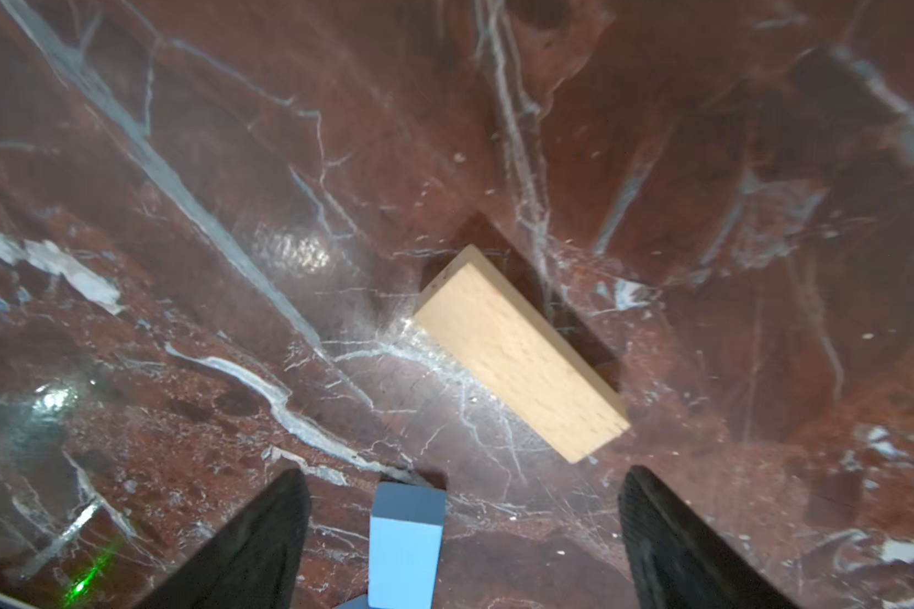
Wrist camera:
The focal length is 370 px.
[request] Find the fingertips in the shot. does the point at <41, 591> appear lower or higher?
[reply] Lower
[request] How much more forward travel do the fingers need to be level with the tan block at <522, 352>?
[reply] Approx. 1.1 in
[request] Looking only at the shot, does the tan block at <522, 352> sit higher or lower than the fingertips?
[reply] Higher
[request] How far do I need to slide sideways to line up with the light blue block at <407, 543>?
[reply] 0.9 in left
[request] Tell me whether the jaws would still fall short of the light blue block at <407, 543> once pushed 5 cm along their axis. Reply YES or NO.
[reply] NO
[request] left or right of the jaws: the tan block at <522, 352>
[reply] Right
